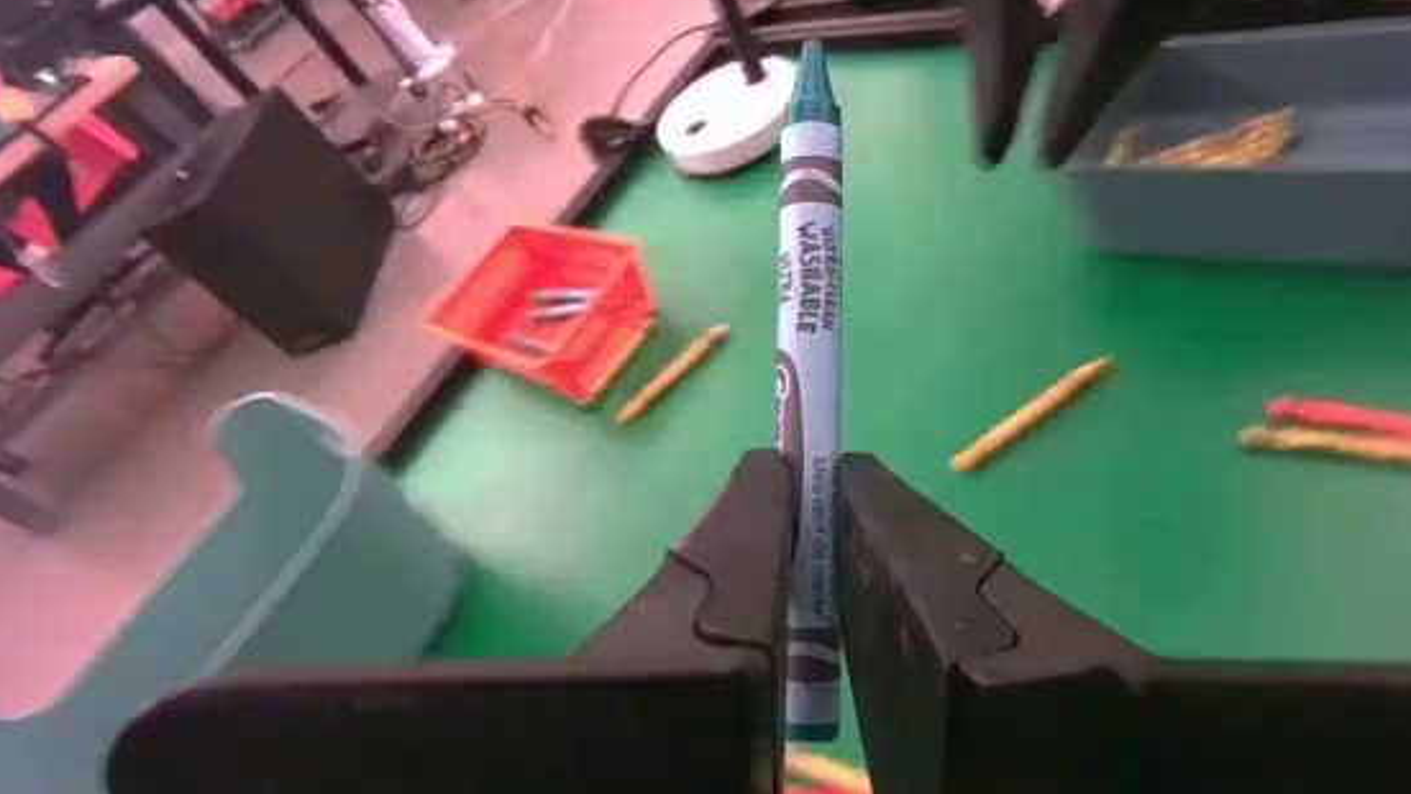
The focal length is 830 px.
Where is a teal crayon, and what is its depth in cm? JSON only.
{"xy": [813, 134], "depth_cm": 11.1}
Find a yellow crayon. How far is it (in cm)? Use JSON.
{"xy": [1097, 367], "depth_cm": 41.8}
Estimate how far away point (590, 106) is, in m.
2.83
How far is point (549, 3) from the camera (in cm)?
361.2
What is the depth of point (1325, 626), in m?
0.31
